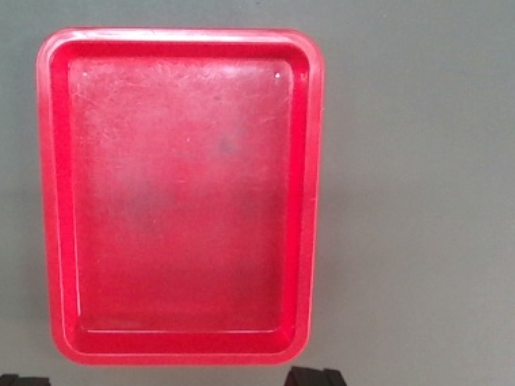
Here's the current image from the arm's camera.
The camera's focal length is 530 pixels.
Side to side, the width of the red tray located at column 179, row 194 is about 262 mm.
